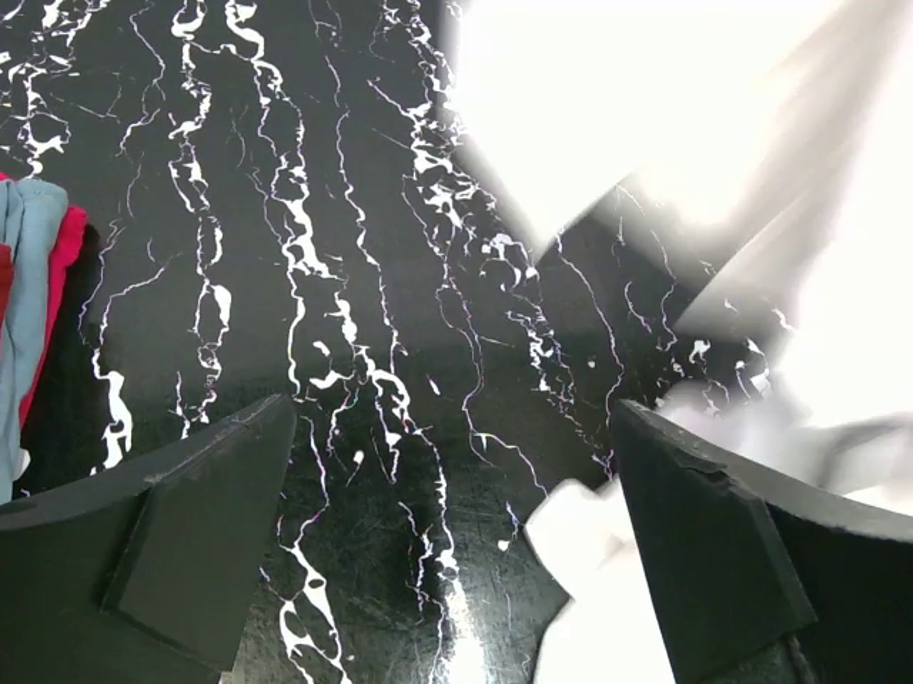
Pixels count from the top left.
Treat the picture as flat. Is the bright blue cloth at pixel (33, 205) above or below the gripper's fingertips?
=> above
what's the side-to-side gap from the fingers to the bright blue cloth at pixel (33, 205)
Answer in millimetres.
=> left: 219 millimetres
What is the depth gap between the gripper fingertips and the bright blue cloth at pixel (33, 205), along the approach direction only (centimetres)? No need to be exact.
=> about 16 centimetres
